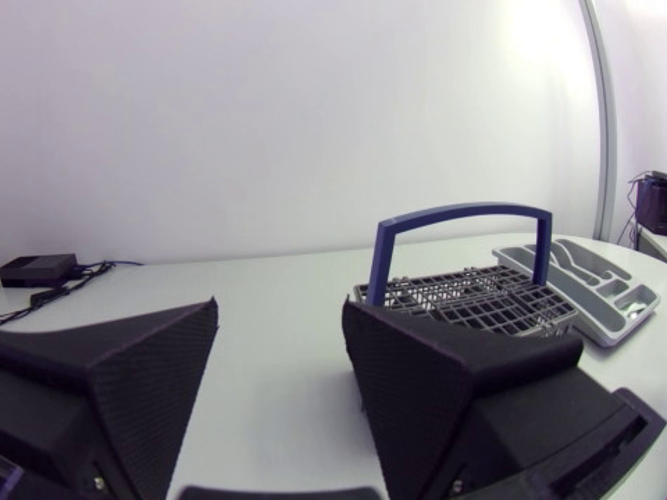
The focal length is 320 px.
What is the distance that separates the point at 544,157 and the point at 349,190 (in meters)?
0.77

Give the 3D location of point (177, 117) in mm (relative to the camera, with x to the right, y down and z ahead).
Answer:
(-370, -321, 642)

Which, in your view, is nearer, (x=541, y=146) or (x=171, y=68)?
(x=171, y=68)

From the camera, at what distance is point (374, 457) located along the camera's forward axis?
25.4cm

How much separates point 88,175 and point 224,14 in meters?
0.56

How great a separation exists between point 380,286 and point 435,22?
0.85 m

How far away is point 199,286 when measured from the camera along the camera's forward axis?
61.9 cm

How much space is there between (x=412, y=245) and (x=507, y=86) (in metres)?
0.62

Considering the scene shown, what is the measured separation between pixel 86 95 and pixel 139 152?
23.8 centimetres

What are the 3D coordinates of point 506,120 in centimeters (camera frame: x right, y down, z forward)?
(58.0, -39.7, 84.9)

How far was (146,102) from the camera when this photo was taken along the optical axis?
0.61 m

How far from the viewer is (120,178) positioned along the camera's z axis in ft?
2.14

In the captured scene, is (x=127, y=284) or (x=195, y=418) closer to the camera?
(x=195, y=418)

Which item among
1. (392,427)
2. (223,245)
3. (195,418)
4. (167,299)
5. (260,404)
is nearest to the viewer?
(392,427)

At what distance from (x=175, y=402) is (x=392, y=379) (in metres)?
0.06

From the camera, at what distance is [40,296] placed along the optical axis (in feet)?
1.58

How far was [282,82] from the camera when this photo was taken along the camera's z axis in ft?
2.22

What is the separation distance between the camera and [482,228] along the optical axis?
94.2cm

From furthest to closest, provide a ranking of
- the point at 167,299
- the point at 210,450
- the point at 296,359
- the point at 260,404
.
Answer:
1. the point at 167,299
2. the point at 296,359
3. the point at 260,404
4. the point at 210,450

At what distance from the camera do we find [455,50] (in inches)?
29.26

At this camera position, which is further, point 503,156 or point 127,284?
point 503,156

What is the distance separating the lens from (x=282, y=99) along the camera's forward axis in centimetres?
69.0

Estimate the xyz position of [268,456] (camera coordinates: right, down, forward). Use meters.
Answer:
(-0.053, 0.201, 0.253)
